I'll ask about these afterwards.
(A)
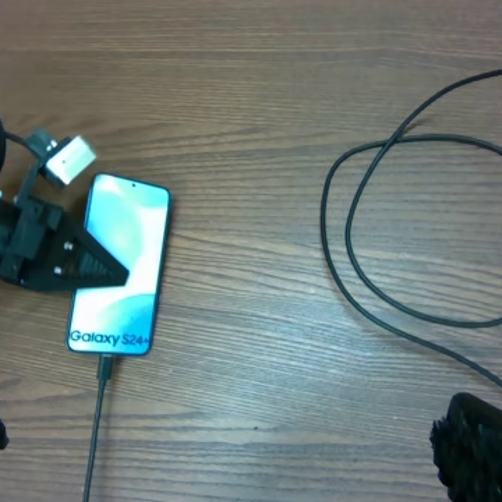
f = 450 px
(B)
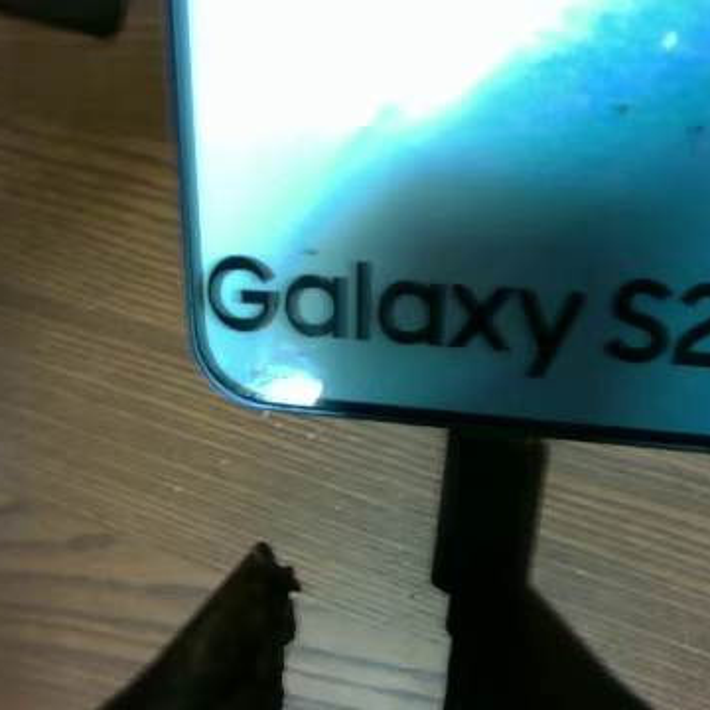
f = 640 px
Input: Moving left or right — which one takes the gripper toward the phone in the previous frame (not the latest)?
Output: Left
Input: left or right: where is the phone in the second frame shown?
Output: Right
